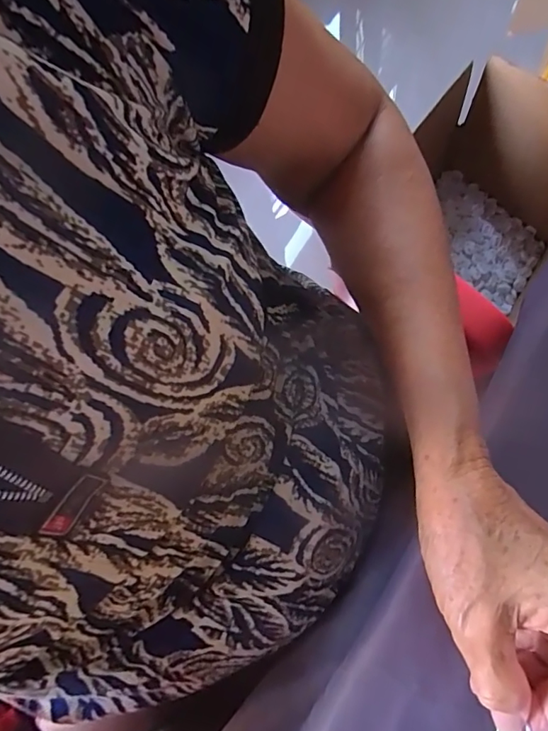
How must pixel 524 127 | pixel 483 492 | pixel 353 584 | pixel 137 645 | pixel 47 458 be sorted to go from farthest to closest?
pixel 524 127
pixel 353 584
pixel 137 645
pixel 483 492
pixel 47 458

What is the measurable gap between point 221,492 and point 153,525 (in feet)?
0.11

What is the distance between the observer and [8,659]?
21.2cm

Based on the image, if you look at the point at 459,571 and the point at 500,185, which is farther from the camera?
the point at 500,185

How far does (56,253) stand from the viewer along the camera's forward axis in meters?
0.16

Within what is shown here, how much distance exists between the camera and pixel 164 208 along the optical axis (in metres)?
0.19

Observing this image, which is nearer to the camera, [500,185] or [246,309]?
[246,309]

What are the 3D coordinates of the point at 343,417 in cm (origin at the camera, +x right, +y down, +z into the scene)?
(4.6, 3.3, 30.2)

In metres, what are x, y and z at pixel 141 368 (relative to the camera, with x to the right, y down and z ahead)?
(-0.045, 0.001, 0.184)

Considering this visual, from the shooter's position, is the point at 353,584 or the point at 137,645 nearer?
the point at 137,645

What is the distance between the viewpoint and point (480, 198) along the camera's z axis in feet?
2.63

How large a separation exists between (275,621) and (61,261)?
0.22 meters

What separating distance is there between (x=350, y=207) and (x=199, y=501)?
0.594ft

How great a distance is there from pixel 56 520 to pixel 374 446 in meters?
0.20

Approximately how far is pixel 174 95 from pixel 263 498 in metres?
0.19

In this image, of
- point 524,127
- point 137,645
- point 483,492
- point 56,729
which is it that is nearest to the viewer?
point 483,492

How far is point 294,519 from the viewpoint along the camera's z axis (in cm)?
27.1

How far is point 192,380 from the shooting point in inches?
7.96

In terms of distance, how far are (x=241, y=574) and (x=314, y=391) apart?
105 millimetres

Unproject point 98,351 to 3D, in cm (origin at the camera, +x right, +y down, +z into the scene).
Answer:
(-5.5, -0.4, 17.2)

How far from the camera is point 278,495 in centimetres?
26.3

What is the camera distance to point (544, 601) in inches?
7.01

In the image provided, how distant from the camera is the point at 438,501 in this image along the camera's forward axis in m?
0.21
